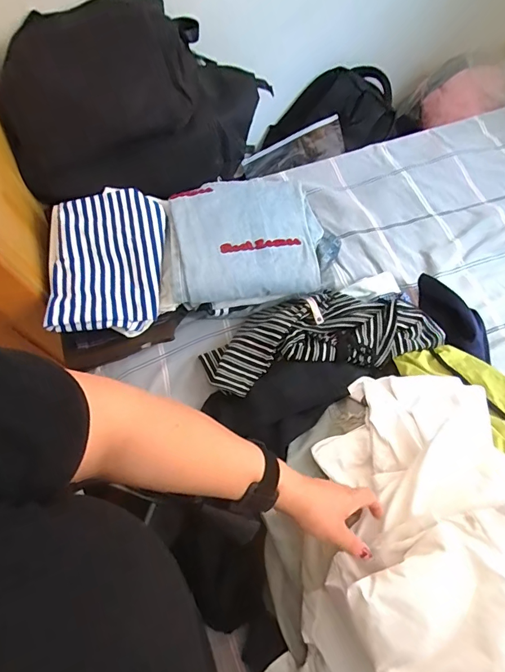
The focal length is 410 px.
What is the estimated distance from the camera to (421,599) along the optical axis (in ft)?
1.375

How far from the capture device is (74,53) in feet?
3.020

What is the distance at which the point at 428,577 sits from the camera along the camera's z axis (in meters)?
0.424

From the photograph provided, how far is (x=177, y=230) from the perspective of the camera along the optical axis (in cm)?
78.6

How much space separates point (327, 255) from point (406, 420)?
405 millimetres

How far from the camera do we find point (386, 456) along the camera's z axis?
0.563 metres

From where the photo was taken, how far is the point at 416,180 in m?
0.993

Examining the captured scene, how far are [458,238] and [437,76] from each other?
646 millimetres

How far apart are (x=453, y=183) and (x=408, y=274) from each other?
0.929ft

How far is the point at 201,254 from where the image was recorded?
0.760m

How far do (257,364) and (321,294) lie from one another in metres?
0.197

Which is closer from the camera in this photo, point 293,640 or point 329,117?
point 293,640

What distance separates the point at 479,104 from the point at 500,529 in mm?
1128

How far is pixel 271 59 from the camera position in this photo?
1.192m

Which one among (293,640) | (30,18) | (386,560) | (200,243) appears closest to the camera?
(386,560)

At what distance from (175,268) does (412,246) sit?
53.0 cm

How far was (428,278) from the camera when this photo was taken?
82.8cm

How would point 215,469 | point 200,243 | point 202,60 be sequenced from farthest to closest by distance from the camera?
1. point 202,60
2. point 200,243
3. point 215,469

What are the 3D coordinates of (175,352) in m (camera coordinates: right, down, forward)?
(-0.157, 0.033, 0.846)

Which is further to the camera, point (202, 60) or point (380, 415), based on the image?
point (202, 60)

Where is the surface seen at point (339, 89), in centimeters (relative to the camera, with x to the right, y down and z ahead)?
(24.8, -70.3, 118.1)

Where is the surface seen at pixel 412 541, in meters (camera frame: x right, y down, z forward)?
(0.179, 0.231, 0.465)

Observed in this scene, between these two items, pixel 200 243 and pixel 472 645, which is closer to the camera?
pixel 472 645
